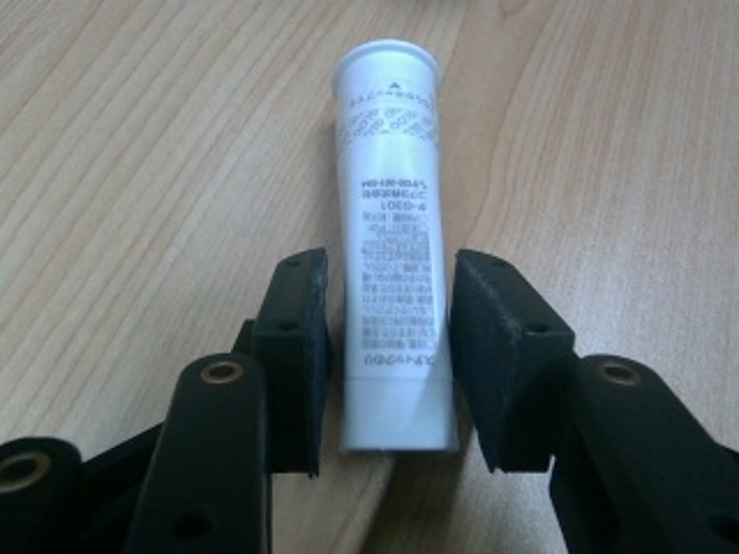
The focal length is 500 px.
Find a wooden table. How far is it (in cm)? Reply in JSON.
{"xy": [86, 174], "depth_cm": 13.0}
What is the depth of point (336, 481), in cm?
9.8
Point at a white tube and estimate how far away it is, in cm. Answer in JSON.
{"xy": [391, 231], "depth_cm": 9.8}
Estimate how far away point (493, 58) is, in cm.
14.5
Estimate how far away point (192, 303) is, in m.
0.11
